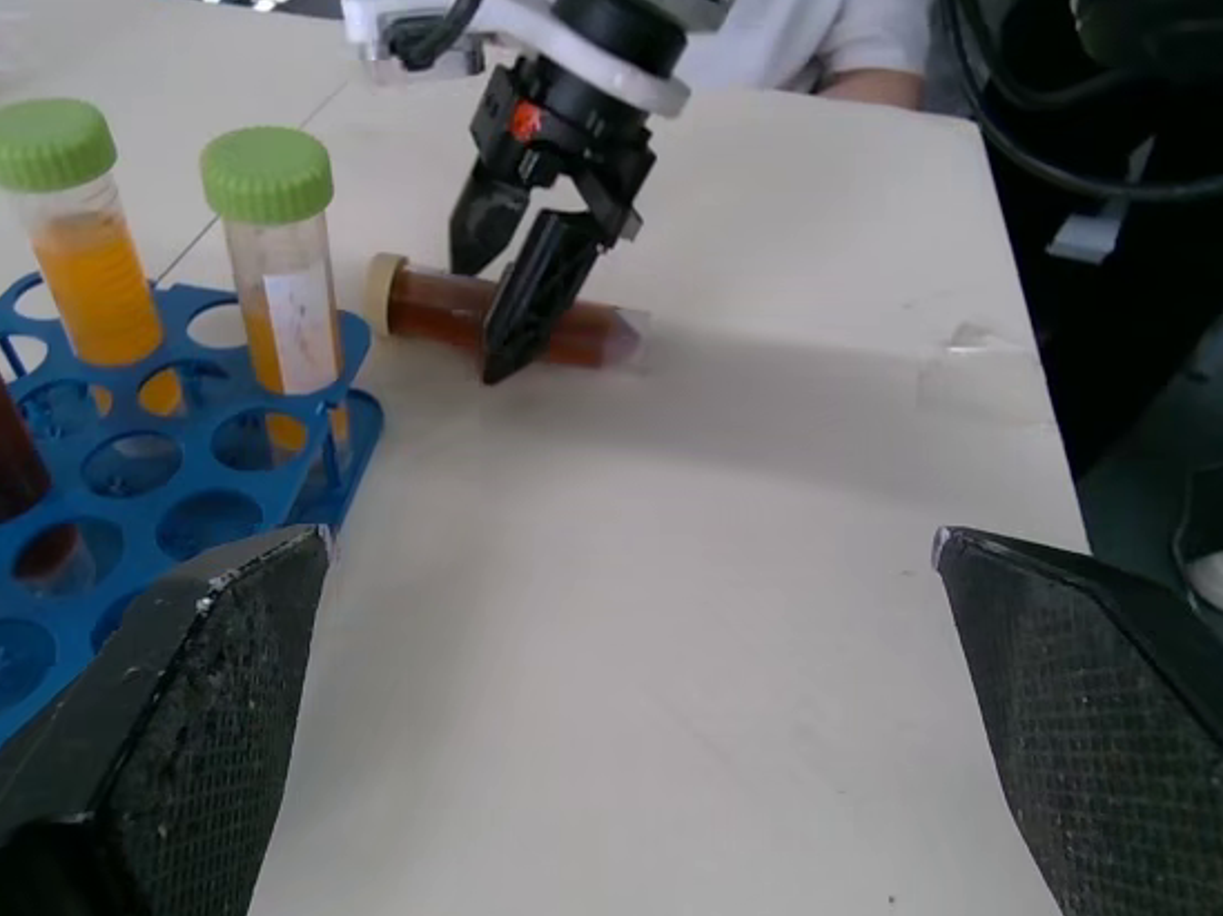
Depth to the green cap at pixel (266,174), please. 235 mm
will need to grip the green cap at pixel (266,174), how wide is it 33 mm
